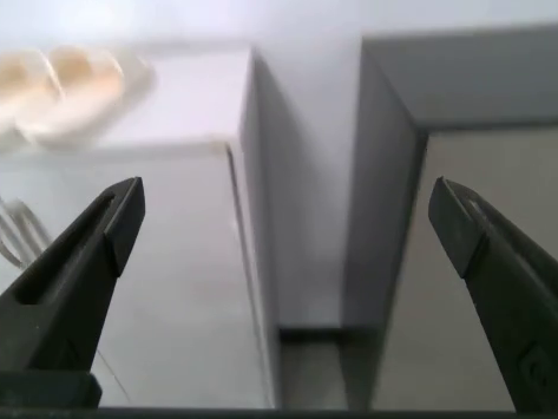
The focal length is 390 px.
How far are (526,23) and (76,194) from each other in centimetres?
74.9

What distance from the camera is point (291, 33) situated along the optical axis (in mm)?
652

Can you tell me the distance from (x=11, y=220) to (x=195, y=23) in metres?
0.413

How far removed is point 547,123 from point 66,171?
53.3 centimetres

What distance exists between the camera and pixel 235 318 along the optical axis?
2.229 feet

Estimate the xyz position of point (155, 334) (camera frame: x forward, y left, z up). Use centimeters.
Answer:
(74.1, 24.1, -24.3)

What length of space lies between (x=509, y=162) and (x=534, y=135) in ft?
0.116

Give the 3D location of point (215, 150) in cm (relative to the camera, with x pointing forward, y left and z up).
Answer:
(44.1, 7.4, 6.8)

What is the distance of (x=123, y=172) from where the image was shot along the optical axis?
45.9 cm

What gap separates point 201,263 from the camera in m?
0.577

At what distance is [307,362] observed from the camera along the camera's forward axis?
105.9 centimetres

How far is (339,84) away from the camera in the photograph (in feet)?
2.351

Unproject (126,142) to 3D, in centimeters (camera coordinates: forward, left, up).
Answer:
(43.4, 17.4, 7.7)

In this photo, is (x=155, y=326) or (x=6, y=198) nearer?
(x=6, y=198)

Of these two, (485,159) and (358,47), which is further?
(358,47)

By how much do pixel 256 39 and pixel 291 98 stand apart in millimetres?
126

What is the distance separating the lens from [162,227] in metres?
0.523

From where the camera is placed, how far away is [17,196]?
1.585 ft

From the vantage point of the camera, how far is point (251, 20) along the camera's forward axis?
0.636 meters

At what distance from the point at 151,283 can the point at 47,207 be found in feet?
0.649

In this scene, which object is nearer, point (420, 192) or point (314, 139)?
point (420, 192)
